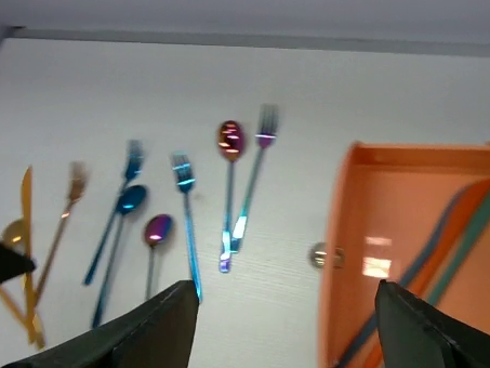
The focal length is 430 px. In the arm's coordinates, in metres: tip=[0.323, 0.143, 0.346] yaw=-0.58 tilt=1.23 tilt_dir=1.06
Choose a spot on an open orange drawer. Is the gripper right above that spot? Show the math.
Open orange drawer: at (401, 188)
Going straight down, the gripper lands at: (326, 337)
Gap right in the image ≈ 0.059 m
Gap up in the image ≈ 0.118 m
Image right, in the arm's axes = (cos(yaw), sin(yaw)) = (cos(-0.58), sin(-0.58)) = (0.836, -0.548)
Image up, in the arm's axes = (-sin(yaw), cos(yaw)) = (0.548, 0.836)
Move = gap right × image right + gap up × image up = 0.059 × (0.836, -0.548) + 0.118 × (0.548, 0.836) = (0.114, 0.066) m
Target = tip + move = (0.323, 0.143) + (0.114, 0.066) = (0.437, 0.209) m
Length of the move = √(0.114² + 0.066²) = 0.132 m
Lined up (within 0.02 m)? 0.132 ≥ 0.02, so no
